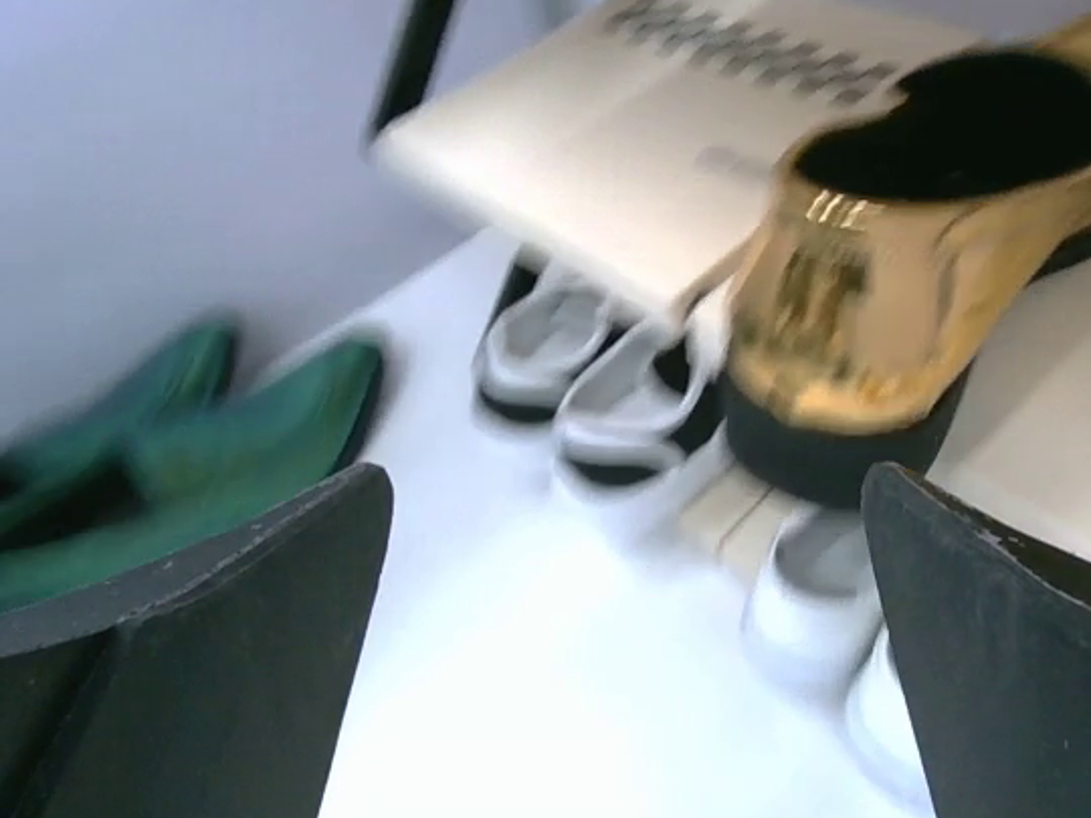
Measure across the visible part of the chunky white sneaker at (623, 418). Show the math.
Physical size: about 9.9 cm
Opposite edges: (584, 375), (694, 496)
Apparent size = sqrt((694 - 584)^2 + (496 - 375)^2) = 164 px
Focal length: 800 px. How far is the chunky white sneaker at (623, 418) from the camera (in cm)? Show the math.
Depth = focal length * physical size / apparent size = 800 * 9.9 / 164 = 48.3 cm
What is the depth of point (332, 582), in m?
0.120
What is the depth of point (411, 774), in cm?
44.2
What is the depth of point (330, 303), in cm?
74.1
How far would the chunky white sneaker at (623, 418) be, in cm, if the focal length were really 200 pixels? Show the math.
Depth = focal length * physical size / apparent size = 200 * 9.9 / 164 = 12.1 cm
